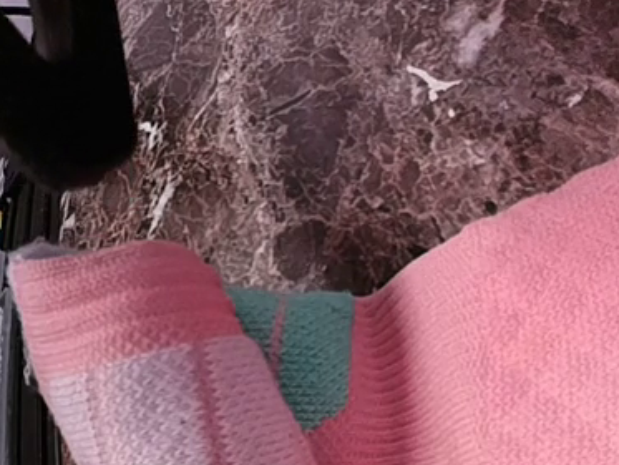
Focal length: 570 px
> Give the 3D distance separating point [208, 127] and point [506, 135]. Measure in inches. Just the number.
4.1
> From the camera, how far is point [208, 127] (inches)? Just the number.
6.9
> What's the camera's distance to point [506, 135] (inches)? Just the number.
3.8
